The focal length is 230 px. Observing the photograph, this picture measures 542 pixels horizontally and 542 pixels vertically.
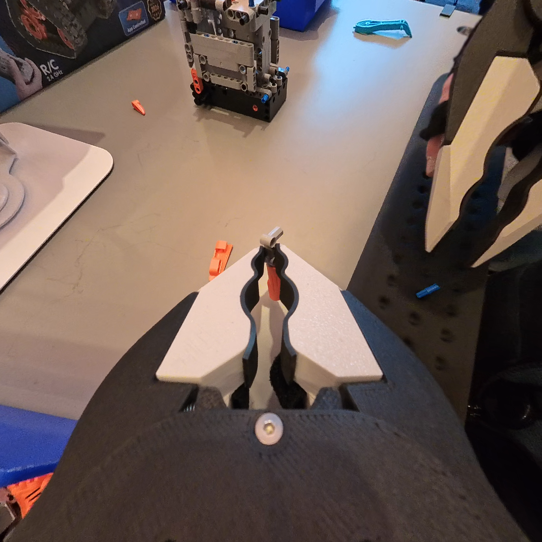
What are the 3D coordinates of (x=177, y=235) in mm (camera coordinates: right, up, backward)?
(-90, 34, -218)

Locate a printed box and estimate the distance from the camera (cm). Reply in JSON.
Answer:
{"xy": [58, 35], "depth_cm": 29.2}

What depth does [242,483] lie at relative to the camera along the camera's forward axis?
0.042m

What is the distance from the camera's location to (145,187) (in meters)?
0.242

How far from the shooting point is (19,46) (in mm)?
268

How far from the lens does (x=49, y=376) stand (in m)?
0.166

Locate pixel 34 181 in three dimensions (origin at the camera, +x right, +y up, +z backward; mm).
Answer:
(-245, 93, -236)

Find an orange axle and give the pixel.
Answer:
(273, 281)

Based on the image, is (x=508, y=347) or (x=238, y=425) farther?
(x=508, y=347)

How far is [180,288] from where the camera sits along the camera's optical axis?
0.197 metres

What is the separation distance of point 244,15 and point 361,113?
0.176 meters

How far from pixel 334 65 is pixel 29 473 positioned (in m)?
0.496

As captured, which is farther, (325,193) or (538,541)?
(325,193)

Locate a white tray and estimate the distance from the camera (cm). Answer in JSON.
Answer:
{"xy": [58, 182], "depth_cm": 23.6}

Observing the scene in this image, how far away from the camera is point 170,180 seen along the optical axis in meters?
0.246

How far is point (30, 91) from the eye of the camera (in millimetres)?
295

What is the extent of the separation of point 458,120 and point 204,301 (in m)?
0.165

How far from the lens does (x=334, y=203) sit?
0.239 meters

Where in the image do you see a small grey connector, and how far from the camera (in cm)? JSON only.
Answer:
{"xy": [271, 237], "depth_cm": 13.9}

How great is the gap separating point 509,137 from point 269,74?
0.778ft

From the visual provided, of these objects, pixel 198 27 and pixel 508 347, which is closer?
pixel 508 347

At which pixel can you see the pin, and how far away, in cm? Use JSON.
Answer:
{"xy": [427, 290], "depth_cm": 17.3}
